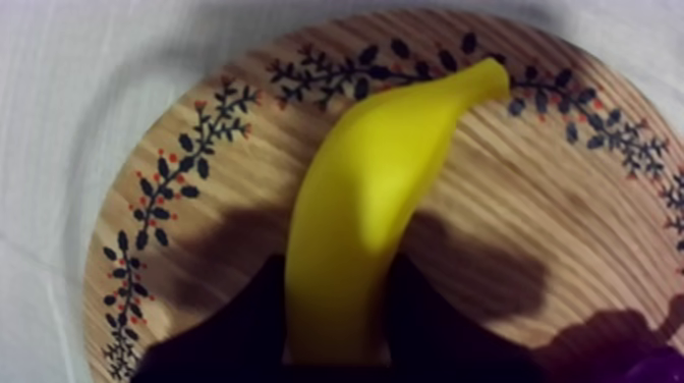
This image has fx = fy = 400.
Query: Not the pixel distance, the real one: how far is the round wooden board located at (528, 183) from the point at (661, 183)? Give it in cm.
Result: about 5.8 cm
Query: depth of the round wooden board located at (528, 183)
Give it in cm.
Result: about 12.8 cm
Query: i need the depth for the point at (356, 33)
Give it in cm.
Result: about 12.3 cm
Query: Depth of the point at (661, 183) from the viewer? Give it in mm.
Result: about 118 mm
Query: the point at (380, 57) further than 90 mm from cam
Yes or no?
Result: yes
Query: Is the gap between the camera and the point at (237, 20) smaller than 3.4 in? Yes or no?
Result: no
